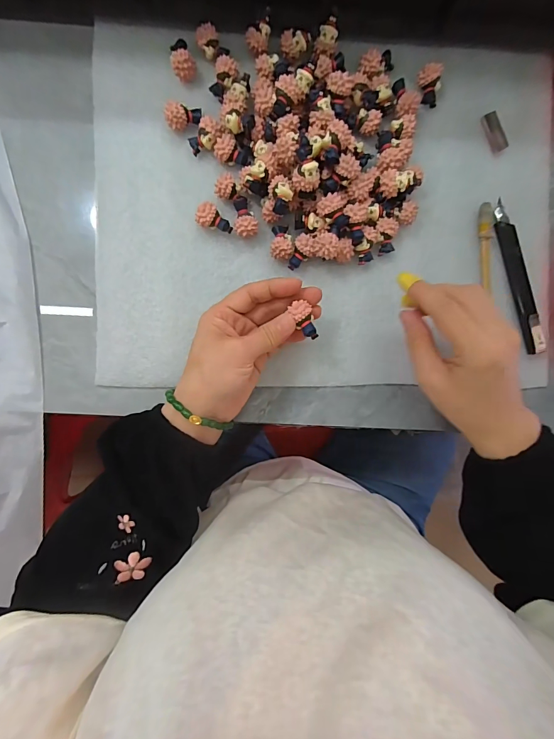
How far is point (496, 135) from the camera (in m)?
0.32
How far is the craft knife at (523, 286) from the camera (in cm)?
32.4
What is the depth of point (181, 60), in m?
0.29
